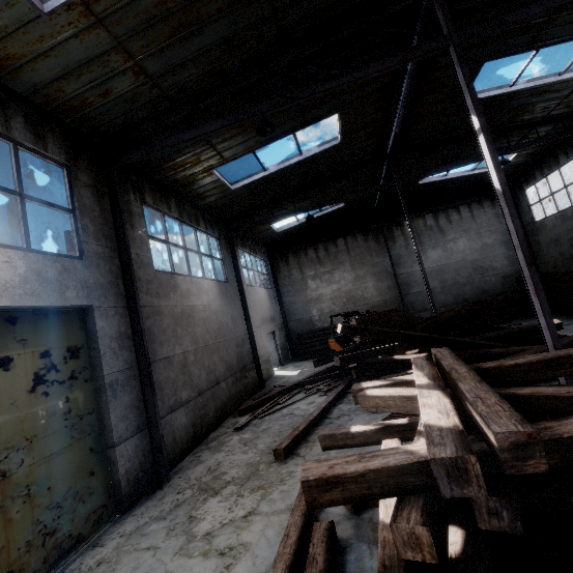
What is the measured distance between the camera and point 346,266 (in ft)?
74.0

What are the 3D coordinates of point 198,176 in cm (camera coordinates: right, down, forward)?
(-297, -369, 1090)

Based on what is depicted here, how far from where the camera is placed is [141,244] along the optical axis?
8572 millimetres

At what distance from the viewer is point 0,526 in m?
4.36

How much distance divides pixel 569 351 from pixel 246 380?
1128 centimetres

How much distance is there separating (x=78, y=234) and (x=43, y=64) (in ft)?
9.82

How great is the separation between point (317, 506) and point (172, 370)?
6873 millimetres

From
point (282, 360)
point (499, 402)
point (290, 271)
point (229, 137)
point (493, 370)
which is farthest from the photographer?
point (290, 271)

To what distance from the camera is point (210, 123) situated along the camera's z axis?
24.0ft

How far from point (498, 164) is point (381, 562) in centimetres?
638

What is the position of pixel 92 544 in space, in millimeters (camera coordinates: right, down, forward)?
(-3108, 4111, 5378)

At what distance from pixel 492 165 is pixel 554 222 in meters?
15.4

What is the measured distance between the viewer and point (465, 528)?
269 cm

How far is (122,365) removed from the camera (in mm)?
6907

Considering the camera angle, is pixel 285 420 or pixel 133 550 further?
pixel 285 420

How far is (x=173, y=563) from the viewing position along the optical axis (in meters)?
4.49

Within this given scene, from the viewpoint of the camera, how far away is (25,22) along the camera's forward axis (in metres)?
4.80

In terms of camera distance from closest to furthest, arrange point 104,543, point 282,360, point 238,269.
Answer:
1. point 104,543
2. point 238,269
3. point 282,360

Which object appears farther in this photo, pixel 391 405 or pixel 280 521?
pixel 280 521

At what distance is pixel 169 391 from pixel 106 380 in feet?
7.06

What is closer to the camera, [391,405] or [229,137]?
[391,405]

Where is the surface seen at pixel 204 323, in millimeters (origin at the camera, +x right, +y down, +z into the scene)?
(-2768, 1232, 11104)

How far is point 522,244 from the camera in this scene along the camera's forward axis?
5.95 meters
